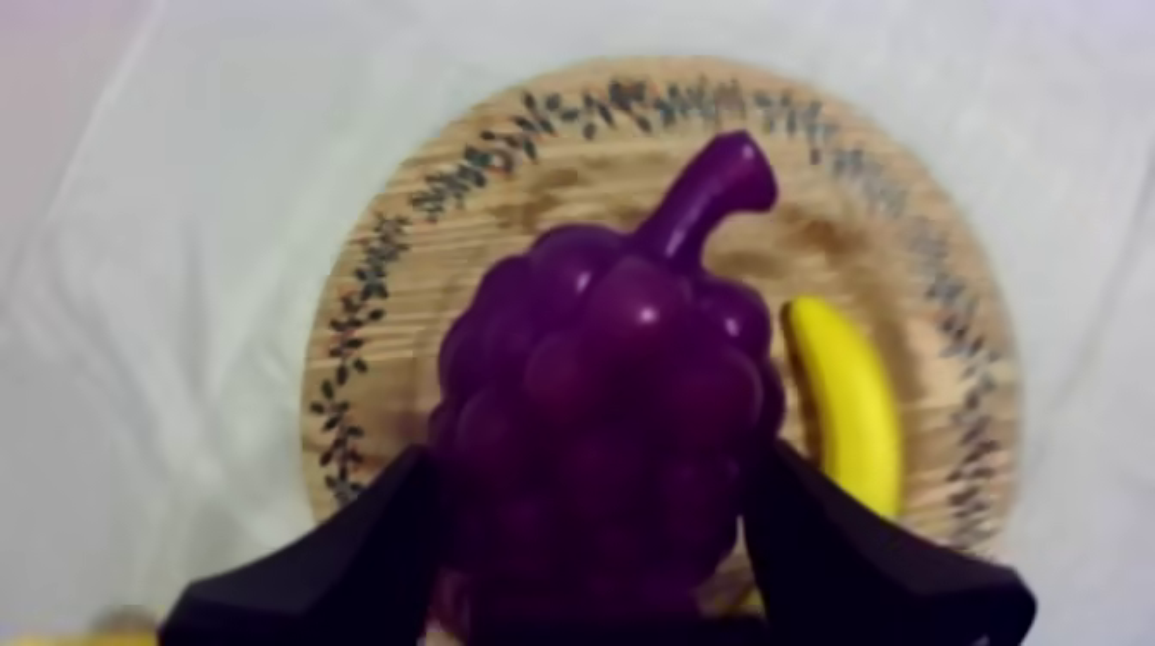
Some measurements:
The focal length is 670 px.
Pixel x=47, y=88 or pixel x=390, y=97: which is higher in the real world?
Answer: Pixel x=47, y=88.
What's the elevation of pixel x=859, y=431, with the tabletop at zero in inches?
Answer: 1.3 in.
